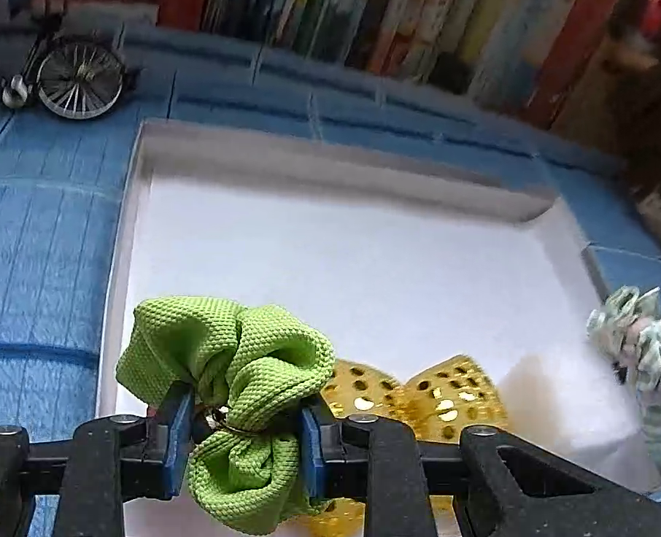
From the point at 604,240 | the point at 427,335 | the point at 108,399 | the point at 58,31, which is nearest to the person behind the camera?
the point at 108,399

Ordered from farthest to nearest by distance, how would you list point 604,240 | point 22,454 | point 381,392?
point 604,240 → point 381,392 → point 22,454

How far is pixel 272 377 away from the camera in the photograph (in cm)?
13.2

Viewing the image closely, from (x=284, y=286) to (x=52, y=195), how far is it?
137 mm

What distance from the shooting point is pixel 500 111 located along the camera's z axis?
54.4cm

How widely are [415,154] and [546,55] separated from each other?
215 mm

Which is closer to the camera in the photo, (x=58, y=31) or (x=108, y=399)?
(x=108, y=399)

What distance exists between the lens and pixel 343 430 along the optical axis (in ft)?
0.366

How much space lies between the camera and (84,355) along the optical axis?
0.731 feet

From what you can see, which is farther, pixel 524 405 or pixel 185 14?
pixel 185 14

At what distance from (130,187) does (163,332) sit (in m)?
0.151

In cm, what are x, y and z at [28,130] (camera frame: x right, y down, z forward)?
(-18.8, -8.8, 29.8)

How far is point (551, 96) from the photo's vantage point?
51.7 cm

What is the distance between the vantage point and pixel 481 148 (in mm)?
454

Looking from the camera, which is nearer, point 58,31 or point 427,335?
point 427,335

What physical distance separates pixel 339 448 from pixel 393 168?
25.9 cm

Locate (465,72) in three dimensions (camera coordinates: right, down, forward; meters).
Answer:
(0.142, -0.196, 0.518)

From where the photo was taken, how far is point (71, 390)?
21.0 cm

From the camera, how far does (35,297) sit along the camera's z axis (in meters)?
0.230

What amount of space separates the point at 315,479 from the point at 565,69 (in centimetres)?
52.0

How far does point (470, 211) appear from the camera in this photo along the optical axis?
37.6 centimetres

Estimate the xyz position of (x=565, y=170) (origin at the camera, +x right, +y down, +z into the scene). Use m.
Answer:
(0.227, -0.091, 0.483)
